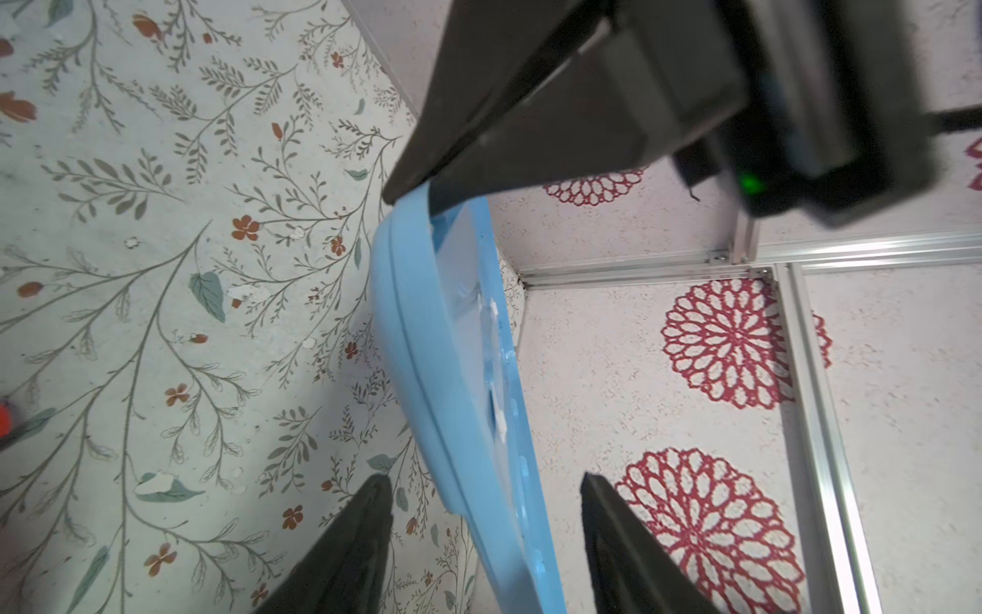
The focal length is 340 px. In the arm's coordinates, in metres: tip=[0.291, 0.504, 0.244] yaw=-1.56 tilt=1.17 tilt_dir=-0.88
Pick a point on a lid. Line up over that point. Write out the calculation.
Lid: pixel (438, 290)
Spot straight below the gripper: (483, 495)
Offset right in the picture ≈ -0.028 m
Offset up in the picture ≈ 0.049 m
Picture right, in the arm's axes = (cos(yaw), sin(yaw)) = (cos(-1.56), sin(-1.56)) = (0.011, -1.000)
Picture up, in the arm's axes = (-sin(yaw), cos(yaw)) = (1.000, 0.011)
Move = offset right × picture right + offset up × picture up = -0.028 × (0.011, -1.000) + 0.049 × (1.000, 0.011) = (0.049, 0.029) m
Target = tip + move = (0.291, 0.504) + (0.049, 0.029) = (0.340, 0.533) m
Length of the move = √(0.049² + 0.029²) = 0.057 m
Lined up to begin with (within 0.02 m)? 0.057 ≥ 0.02, so no
